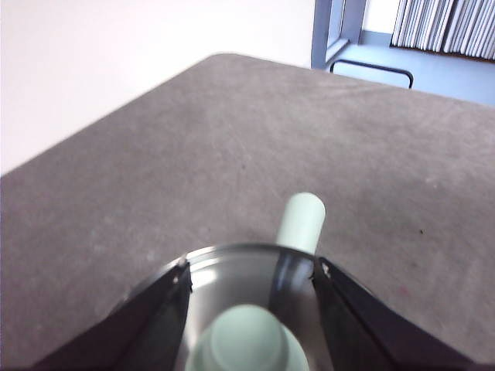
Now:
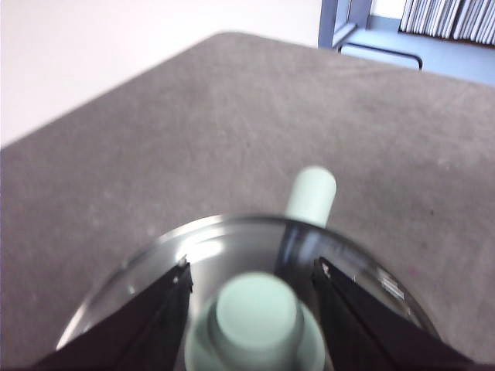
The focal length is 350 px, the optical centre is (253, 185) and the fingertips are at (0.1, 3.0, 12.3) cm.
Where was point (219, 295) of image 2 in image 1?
[213, 326]
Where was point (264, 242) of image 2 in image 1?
[257, 269]
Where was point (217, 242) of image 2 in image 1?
[214, 269]
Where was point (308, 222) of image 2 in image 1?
[298, 250]
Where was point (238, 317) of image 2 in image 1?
[229, 348]
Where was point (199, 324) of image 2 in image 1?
[196, 354]
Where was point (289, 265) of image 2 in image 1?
[281, 291]
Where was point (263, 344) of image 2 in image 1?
out of view
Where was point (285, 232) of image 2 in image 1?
[278, 258]
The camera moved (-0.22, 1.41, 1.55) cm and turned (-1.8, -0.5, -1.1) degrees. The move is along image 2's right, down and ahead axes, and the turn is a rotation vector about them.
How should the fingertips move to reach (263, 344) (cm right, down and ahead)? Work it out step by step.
Match in image 1: out of view, so can't triangulate
Depth ≈ 10.8 cm
Right of the camera = (x - centre x) * depth / focal length = (263 - 253) * 10.8 / 350 = 0.3 cm
Down from the camera = (y - centre y) * depth / focal length = (344 - 185) * 10.8 / 350 = 4.9 cm
From the fingertips = (right, down, depth) - fingertips = (0.3, 4.9, 10.8) - (0.1, 3.0, 12.3) = (0.2, 1.9, -1.5) cm
Between the fingers? maybe
